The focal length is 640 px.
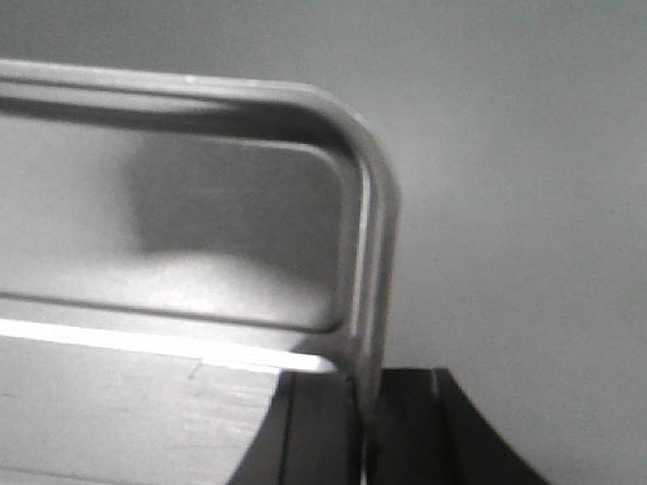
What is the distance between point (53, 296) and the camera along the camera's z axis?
13.5 cm

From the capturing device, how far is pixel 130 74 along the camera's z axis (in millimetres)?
119

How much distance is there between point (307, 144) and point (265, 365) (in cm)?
4.6

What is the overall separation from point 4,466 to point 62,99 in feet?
0.28

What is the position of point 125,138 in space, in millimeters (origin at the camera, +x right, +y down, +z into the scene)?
(-40, -21, 130)

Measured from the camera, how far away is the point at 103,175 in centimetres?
13.1

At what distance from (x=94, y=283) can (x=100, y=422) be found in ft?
0.10

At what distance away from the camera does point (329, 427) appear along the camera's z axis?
9.4 cm

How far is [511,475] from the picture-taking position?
0.08 meters

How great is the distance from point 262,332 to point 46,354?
46mm

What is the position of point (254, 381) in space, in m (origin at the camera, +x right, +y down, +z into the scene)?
(-0.014, 0.029, 0.134)

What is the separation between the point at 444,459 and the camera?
0.09 meters

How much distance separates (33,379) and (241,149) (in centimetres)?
6.6

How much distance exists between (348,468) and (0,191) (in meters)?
0.09

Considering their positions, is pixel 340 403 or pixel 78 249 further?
pixel 78 249

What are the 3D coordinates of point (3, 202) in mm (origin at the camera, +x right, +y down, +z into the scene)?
(-66, -8, 135)

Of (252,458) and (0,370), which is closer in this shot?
(252,458)

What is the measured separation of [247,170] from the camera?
12.7 centimetres

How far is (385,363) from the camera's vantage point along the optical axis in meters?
0.41

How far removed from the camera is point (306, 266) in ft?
0.42
